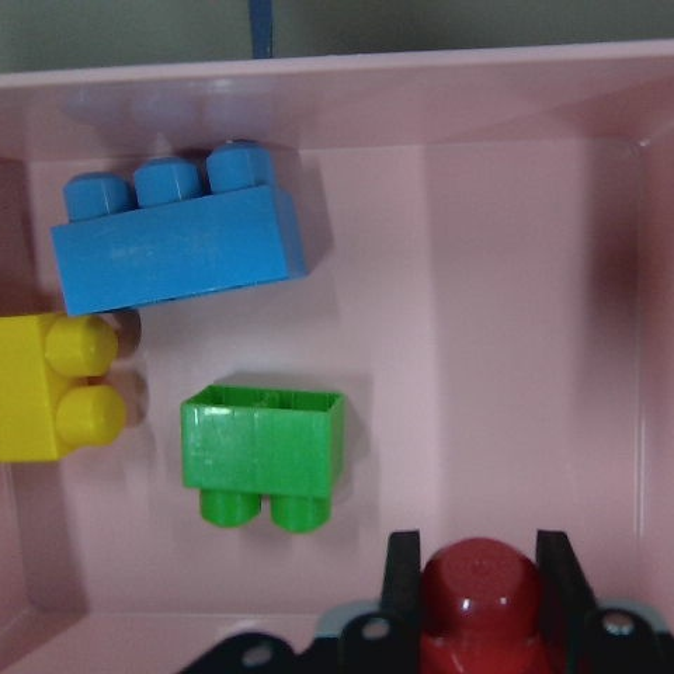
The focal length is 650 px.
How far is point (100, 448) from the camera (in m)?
0.314
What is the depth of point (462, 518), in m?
0.307
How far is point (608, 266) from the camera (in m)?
0.288
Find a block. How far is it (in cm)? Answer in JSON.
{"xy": [166, 239], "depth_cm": 26.6}
